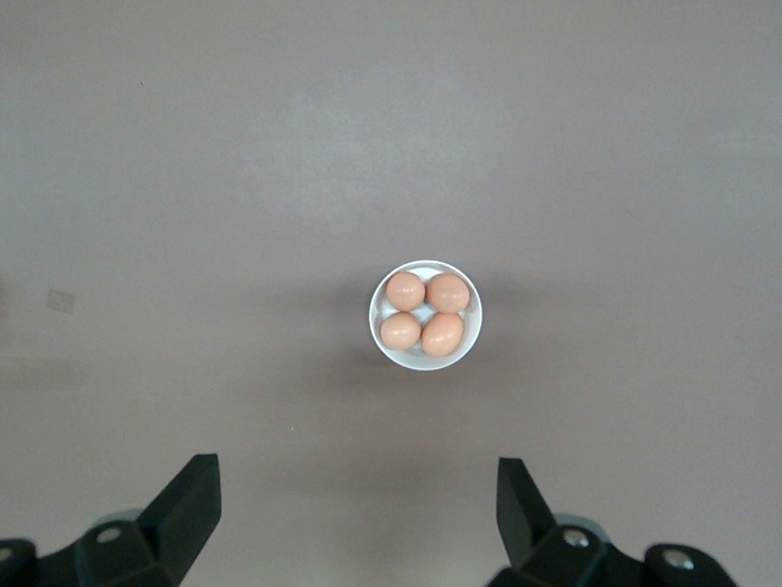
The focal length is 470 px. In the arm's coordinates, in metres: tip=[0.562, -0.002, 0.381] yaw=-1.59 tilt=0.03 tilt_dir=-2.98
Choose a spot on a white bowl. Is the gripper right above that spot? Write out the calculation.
White bowl: pixel (413, 360)
Where the gripper would land: (379, 302)
Offset right in the image ≈ 0.037 m
Offset up in the image ≈ -0.063 m
Image right, in the arm's axes = (cos(yaw), sin(yaw)) = (cos(-1.59), sin(-1.59)) = (-0.019, -1.000)
Image up, in the arm's axes = (-sin(yaw), cos(yaw)) = (1.000, -0.019)
Move = offset right × image right + offset up × image up = 0.037 × (-0.019, -1.000) + (-0.063) × (1.000, -0.019) = (-0.064, -0.036) m
Target = tip + move = (0.562, -0.002) + (-0.064, -0.036) = (0.498, -0.038) m
Length of the move = √((-0.064)² + (-0.036)²) = 0.073 m
Lined up (within 0.02 m)? 0.073 ≥ 0.02, so no
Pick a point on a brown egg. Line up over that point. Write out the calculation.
Brown egg: pixel (444, 330)
Where the gripper would land: (379, 302)
Offset right in the image ≈ 0.069 m
Offset up in the image ≈ -0.028 m
Image right, in the arm's axes = (cos(yaw), sin(yaw)) = (cos(-1.59), sin(-1.59)) = (-0.019, -1.000)
Image up, in the arm's axes = (-sin(yaw), cos(yaw)) = (1.000, -0.019)
Move = offset right × image right + offset up × image up = 0.069 × (-0.019, -1.000) + (-0.028) × (1.000, -0.019) = (-0.029, -0.068) m
Target = tip + move = (0.562, -0.002) + (-0.029, -0.068) = (0.533, -0.070) m
Length of the move = √((-0.029)² + (-0.068)²) = 0.074 m
Already lined up (within 0.02 m)? 0.074 ≥ 0.02, so no
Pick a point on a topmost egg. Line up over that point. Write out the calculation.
Topmost egg: pixel (406, 292)
Where the gripper would land: (379, 302)
Offset right in the image ≈ 0.029 m
Offset up in the image ≈ 0.014 m
Image right, in the arm's axes = (cos(yaw), sin(yaw)) = (cos(-1.59), sin(-1.59)) = (-0.019, -1.000)
Image up, in the arm's axes = (-sin(yaw), cos(yaw)) = (1.000, -0.019)
Move = offset right × image right + offset up × image up = 0.029 × (-0.019, -1.000) + 0.014 × (1.000, -0.019) = (0.013, -0.029) m
Target = tip + move = (0.562, -0.002) + (0.013, -0.029) = (0.575, -0.031) m
Length of the move = √(0.013² + (-0.029)²) = 0.032 m
Already lined up (within 0.02 m)? 0.032 ≥ 0.02, so no
